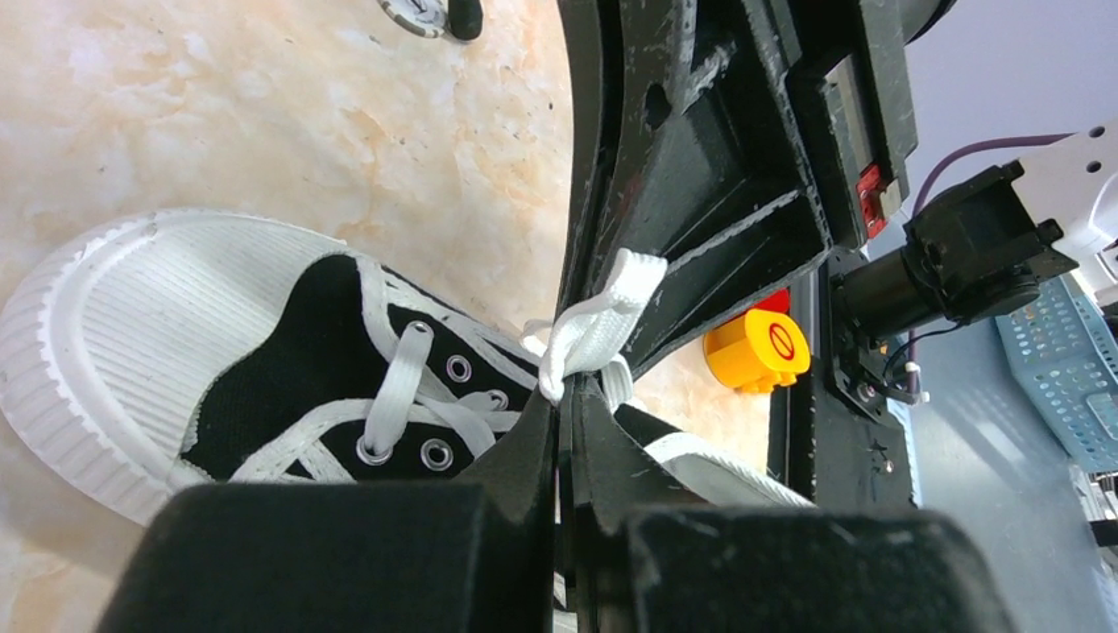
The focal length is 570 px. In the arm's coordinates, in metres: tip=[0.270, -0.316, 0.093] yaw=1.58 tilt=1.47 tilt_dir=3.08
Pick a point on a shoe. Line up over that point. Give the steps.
Shoe: at (215, 343)
Spot straight below the gripper: (568, 390)
Gap right in the image ≈ -0.080 m
Gap up in the image ≈ 0.005 m
Image right, in the arm's axes = (cos(yaw), sin(yaw)) = (cos(1.58), sin(1.58)) = (-0.009, 1.000)
Image up, in the arm's axes = (-sin(yaw), cos(yaw)) = (-1.000, -0.009)
Move = gap right × image right + gap up × image up = -0.080 × (-0.009, 1.000) + 0.005 × (-1.000, -0.009) = (-0.004, -0.080) m
New position = tip + move = (0.270, -0.316) + (-0.004, -0.080) = (0.266, -0.396) m
Length of the move = √((-0.004)² + (-0.080)²) = 0.080 m
Lined up to begin with (within 0.02 m)? 0.080 ≥ 0.02, so no
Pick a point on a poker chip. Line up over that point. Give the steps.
Poker chip: at (429, 25)
Spot straight below the gripper: (568, 390)
Gap right in the image ≈ -0.044 m
Gap up in the image ≈ 0.228 m
Image right, in the arm's axes = (cos(yaw), sin(yaw)) = (cos(1.58), sin(1.58)) = (-0.009, 1.000)
Image up, in the arm's axes = (-sin(yaw), cos(yaw)) = (-1.000, -0.009)
Move = gap right × image right + gap up × image up = -0.044 × (-0.009, 1.000) + 0.228 × (-1.000, -0.009) = (-0.228, -0.046) m
New position = tip + move = (0.270, -0.316) + (-0.228, -0.046) = (0.042, -0.362) m
Length of the move = √((-0.228)² + (-0.046)²) = 0.233 m
Lined up to begin with (within 0.02 m)? 0.233 ≥ 0.02, so no
